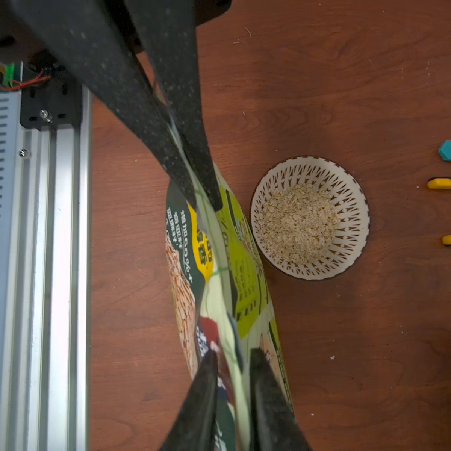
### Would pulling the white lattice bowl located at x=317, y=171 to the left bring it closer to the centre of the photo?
yes

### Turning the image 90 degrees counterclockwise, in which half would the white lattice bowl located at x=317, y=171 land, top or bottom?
top

